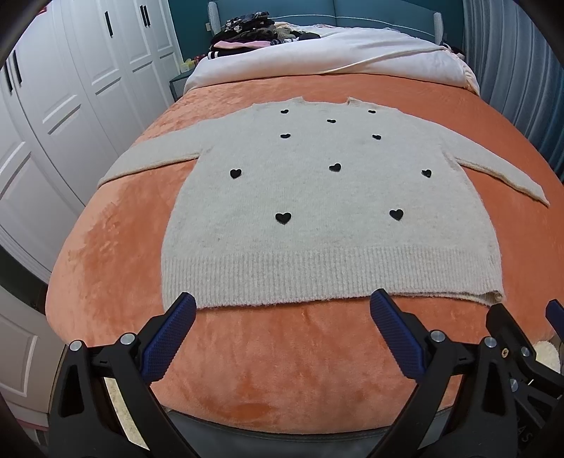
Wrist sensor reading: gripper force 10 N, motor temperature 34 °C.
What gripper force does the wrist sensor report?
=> 10 N
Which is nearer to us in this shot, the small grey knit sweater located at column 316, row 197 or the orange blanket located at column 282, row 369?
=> The orange blanket.
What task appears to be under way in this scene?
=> Folding a sweater
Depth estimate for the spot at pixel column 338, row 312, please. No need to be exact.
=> ~200 mm.
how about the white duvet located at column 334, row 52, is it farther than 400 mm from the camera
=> Yes.
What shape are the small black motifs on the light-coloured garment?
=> Heart-shaped
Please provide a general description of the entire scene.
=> A light-coloured knitted sweater with small black hearts lies spread out on an orange-covered bed, with its sleeves extended to either side. White bedding and a pile of dark clothing are at the far end of the bed, while white panelled doors stand to the left and a curtain hangs to the right. Black gripper parts with dark blue pads are visible in the foreground.
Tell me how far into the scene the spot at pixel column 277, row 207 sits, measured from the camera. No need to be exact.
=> ~285 mm.
